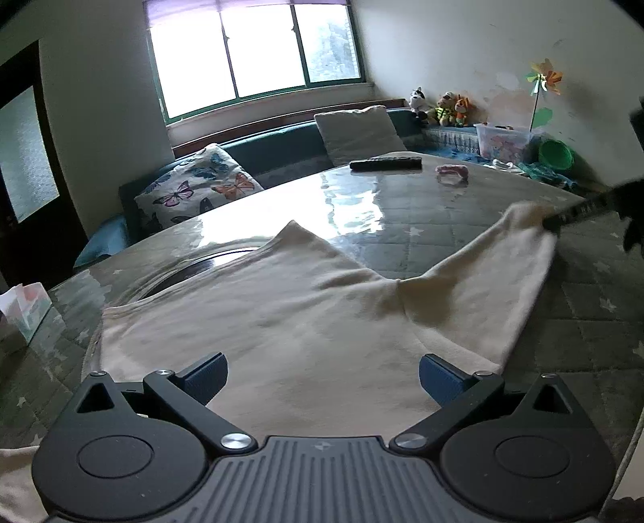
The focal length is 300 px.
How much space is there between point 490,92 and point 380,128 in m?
0.902

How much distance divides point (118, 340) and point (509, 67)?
2351 millimetres

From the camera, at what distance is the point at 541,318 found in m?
0.197

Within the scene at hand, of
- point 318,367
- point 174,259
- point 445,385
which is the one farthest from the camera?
point 174,259

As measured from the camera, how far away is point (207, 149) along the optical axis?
1.546 m

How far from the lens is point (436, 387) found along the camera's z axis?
114 millimetres

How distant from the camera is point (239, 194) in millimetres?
1503

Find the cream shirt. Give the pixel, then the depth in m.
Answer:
[282,322], 0.255 m

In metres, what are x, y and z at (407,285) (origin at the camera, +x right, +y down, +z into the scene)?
(0.068, 0.002, 0.238)

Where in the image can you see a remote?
(385, 163)

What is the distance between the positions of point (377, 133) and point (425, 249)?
6.342 ft

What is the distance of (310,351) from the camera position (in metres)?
0.219

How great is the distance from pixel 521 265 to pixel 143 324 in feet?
1.310

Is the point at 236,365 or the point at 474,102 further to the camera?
the point at 474,102

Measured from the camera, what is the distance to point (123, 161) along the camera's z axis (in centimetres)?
149.1

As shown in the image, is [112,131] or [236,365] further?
[112,131]

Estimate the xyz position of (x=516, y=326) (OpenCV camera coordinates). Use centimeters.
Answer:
(14.5, 3.2, 19.2)

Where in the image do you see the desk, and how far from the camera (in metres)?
(442, 225), 0.356 metres

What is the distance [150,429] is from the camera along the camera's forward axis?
0.198 feet

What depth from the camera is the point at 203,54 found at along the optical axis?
1.914 metres
